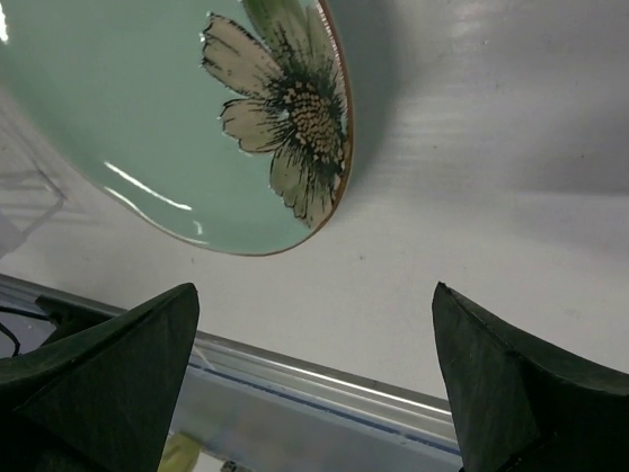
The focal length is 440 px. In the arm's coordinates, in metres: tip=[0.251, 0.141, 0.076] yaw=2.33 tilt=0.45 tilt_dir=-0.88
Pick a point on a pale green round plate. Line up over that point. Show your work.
Pale green round plate: pixel (191, 90)
Spot straight below the gripper: (384, 180)
Gap right in the picture ≈ -0.088 m
Gap up in the picture ≈ 0.025 m
Picture right, in the arm's axes = (cos(yaw), sin(yaw)) = (cos(2.33), sin(2.33)) = (-0.688, 0.725)
Picture up, in the arm's axes = (-sin(yaw), cos(yaw)) = (-0.725, -0.688)
Move = gap right × picture right + gap up × picture up = -0.088 × (-0.688, 0.725) + 0.025 × (-0.725, -0.688) = (0.042, -0.081) m
Goal = tip + move = (0.251, 0.141) + (0.042, -0.081) = (0.293, 0.060) m
Length of the move = √(0.042² + (-0.081)²) = 0.091 m
Lined up before moving (within 0.02 m)? 0.091 ≥ 0.02, so no
